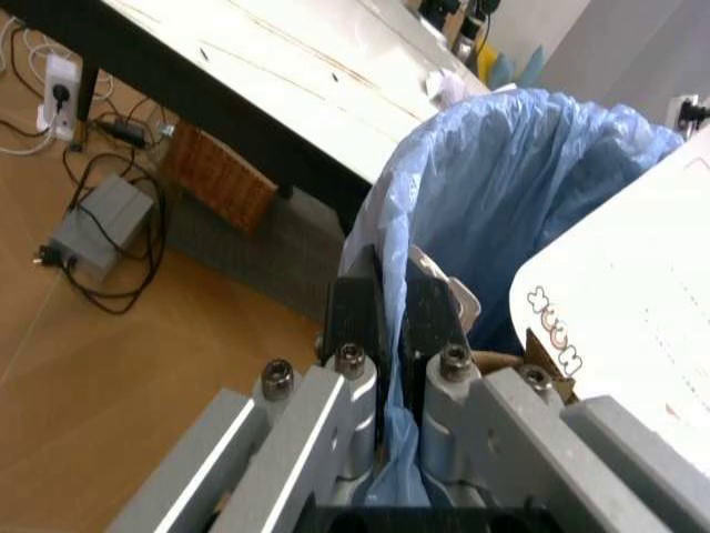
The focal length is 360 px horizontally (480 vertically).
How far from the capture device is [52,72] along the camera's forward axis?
989 mm

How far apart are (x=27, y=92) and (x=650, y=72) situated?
2130mm

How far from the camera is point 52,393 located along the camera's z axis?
2.498 ft

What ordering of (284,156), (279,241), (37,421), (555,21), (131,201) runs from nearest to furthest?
(284,156) < (37,421) < (131,201) < (279,241) < (555,21)

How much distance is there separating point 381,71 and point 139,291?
0.811m

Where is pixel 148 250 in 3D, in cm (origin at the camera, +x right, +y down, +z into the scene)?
(-59.8, -4.6, 105.6)

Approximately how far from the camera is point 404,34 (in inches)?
30.48

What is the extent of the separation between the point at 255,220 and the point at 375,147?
824mm

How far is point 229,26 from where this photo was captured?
332 millimetres

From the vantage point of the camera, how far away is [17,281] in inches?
32.62

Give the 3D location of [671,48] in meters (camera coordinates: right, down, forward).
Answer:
(1.167, -0.609, 1.301)

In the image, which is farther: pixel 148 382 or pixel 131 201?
pixel 131 201

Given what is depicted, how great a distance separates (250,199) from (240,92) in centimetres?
84.8

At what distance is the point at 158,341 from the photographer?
943 millimetres

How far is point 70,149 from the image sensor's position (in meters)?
1.071

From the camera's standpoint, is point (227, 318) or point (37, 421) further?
point (227, 318)

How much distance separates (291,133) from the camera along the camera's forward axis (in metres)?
0.300
